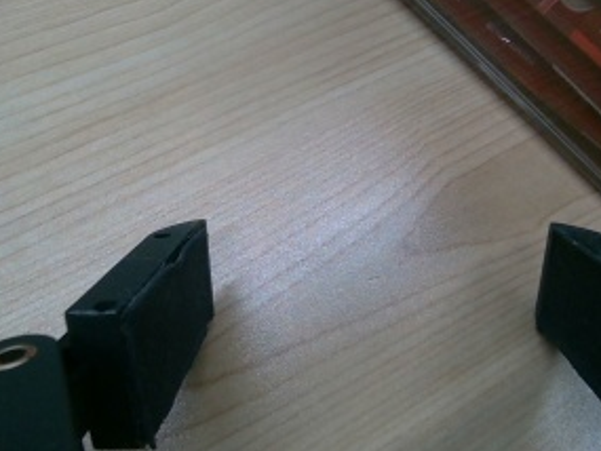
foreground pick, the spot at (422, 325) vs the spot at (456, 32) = spot at (422, 325)
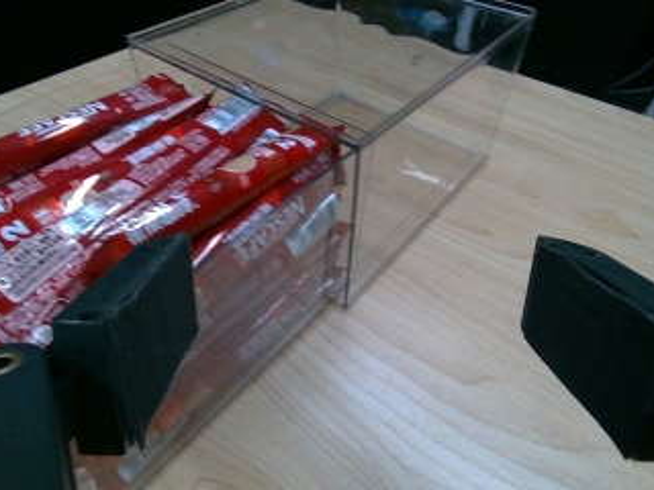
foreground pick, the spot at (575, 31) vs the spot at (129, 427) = spot at (129, 427)
